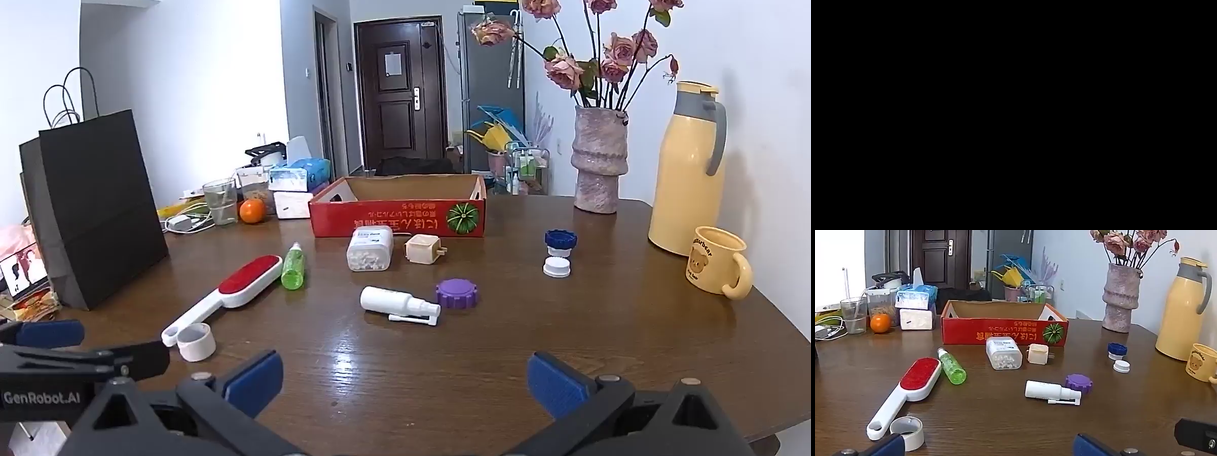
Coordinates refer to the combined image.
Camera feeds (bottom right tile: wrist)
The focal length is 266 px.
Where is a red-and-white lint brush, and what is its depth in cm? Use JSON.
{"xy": [906, 393], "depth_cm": 41.1}
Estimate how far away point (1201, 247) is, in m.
0.630
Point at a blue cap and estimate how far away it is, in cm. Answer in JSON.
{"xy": [1118, 350], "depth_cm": 60.6}
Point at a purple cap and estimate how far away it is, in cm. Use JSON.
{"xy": [1078, 383], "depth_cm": 47.4}
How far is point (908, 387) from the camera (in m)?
0.415
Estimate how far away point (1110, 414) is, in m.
0.412
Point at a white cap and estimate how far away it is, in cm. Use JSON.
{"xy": [1122, 366], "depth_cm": 55.8}
